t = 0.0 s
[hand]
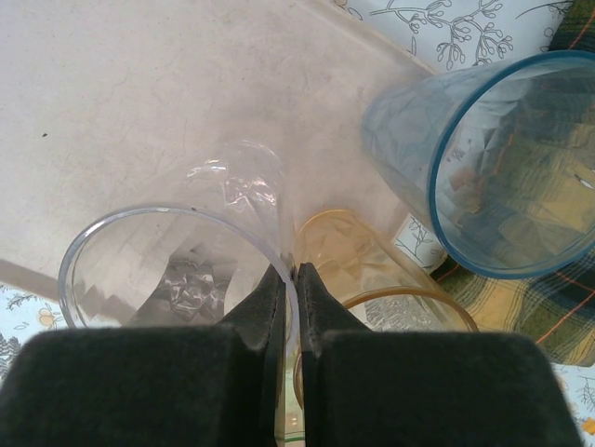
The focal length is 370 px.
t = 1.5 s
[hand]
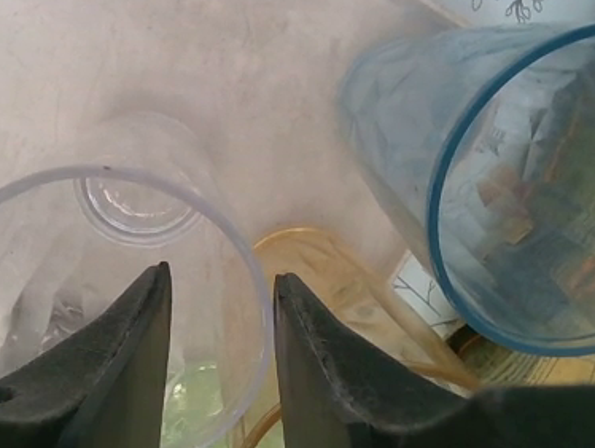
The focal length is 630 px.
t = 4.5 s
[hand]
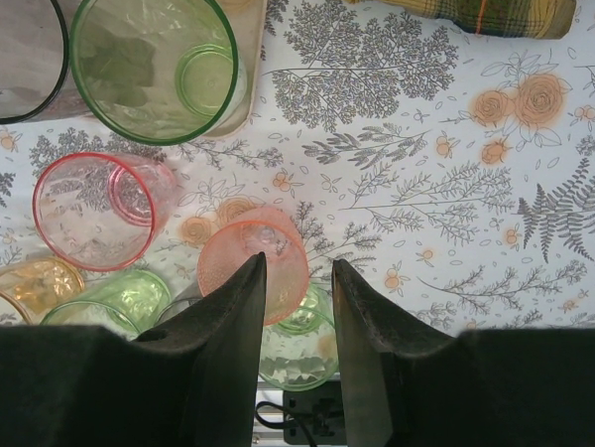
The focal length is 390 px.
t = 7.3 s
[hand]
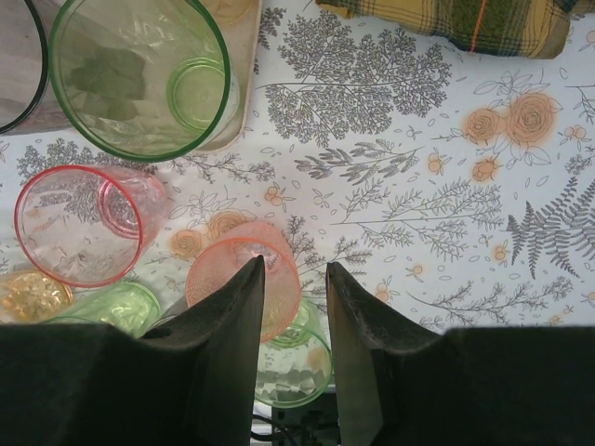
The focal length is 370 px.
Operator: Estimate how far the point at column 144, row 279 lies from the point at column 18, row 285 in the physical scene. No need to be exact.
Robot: Around 11 cm, point to point.
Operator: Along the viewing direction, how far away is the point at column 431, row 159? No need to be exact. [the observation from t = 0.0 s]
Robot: That's 12 cm.
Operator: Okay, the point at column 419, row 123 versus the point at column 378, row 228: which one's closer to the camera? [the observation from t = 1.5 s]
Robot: Pretty sure it's the point at column 419, row 123.
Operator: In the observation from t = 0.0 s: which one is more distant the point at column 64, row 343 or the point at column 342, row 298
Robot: Looks like the point at column 342, row 298.
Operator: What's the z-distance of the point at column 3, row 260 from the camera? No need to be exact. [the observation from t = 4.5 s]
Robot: I'd say 37 cm.
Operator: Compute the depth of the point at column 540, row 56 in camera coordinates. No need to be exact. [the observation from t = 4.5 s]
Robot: The depth is 32 cm.
